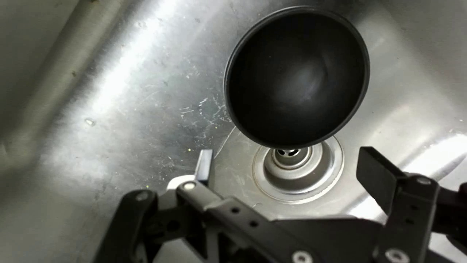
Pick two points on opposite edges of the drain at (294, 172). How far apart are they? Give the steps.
Actual size ~ 11.7 cm
Opposite edges: (253, 178), (342, 166)
Size in pixels = sqrt((342 - 253)**2 + (178 - 166)**2) = 90 px
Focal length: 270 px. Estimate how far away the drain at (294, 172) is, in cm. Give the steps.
Distance from the camera = focal length * actual size / size in pixels = 270 * 11.7 / 90 = 35.1 cm
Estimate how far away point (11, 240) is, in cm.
23.5
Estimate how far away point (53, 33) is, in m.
0.214
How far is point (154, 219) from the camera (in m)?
0.103
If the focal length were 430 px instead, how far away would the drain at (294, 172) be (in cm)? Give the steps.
Distance from the camera = focal length * actual size / size in pixels = 430 * 11.7 / 90 = 55.9 cm
